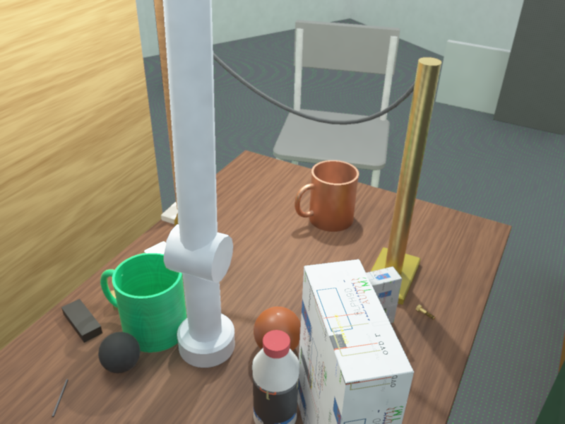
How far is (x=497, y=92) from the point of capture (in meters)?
3.49

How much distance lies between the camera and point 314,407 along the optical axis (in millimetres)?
612

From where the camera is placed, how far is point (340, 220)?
1.00 m

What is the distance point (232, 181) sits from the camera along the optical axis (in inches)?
45.08

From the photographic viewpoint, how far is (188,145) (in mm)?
589

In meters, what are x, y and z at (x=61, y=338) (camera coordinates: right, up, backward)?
(-0.312, -0.179, -0.796)

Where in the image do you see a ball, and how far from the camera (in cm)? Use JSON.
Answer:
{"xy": [119, 352], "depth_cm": 71.9}

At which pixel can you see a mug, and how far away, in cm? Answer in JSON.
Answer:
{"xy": [150, 311], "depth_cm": 73.5}

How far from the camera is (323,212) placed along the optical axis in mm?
993

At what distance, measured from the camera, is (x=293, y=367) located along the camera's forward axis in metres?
0.63

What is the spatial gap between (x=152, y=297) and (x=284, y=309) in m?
0.18

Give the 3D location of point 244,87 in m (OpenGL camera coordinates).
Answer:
(-0.258, 0.847, -3.841)

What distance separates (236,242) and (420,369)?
0.38 metres

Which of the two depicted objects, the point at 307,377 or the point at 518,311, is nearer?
the point at 307,377

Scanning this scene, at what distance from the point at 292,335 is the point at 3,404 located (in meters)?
0.37

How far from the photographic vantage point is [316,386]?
590 millimetres

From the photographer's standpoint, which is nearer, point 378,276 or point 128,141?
point 378,276

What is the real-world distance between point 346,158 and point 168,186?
3.458ft

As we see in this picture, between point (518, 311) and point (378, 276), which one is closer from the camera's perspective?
point (378, 276)
